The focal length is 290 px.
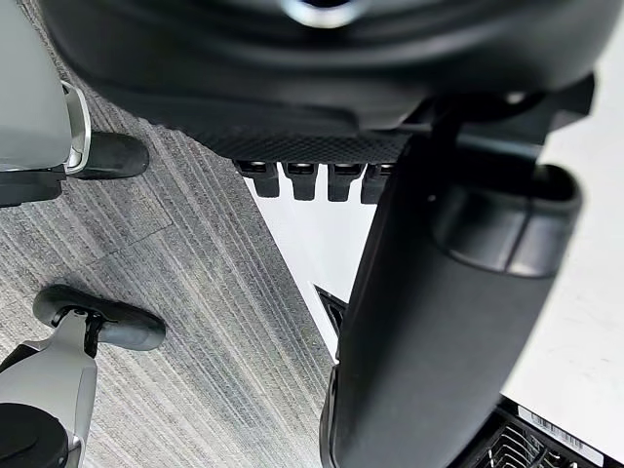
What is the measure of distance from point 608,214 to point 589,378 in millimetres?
107

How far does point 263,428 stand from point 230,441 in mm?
81

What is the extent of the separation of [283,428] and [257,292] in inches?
15.15

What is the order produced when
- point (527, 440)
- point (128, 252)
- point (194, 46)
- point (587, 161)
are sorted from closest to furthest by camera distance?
point (194, 46)
point (587, 161)
point (527, 440)
point (128, 252)

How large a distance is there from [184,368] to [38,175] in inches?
20.94

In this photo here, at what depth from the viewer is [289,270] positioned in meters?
0.686

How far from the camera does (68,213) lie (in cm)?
47.7

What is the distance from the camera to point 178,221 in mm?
555

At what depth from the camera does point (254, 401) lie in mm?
705

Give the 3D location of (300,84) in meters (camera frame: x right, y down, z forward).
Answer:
(-0.004, -0.024, 0.043)

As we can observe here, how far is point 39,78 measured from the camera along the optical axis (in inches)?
5.94

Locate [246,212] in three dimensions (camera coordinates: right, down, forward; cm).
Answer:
(-17.0, -7.8, 61.3)

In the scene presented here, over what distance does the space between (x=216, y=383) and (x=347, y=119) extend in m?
0.725

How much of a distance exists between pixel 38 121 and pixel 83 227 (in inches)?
16.64

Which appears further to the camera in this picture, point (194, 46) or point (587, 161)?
point (587, 161)

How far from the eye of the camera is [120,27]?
0.037 m

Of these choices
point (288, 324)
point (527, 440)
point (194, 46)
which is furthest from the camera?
point (288, 324)

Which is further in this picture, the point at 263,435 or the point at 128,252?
the point at 263,435

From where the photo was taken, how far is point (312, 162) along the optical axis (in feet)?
0.292

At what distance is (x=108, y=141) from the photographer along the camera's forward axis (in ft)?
1.510

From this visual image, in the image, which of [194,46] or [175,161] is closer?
[194,46]

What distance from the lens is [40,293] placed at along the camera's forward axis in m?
0.463

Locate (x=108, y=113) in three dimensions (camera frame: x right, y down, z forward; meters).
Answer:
(-0.359, -0.223, 0.477)
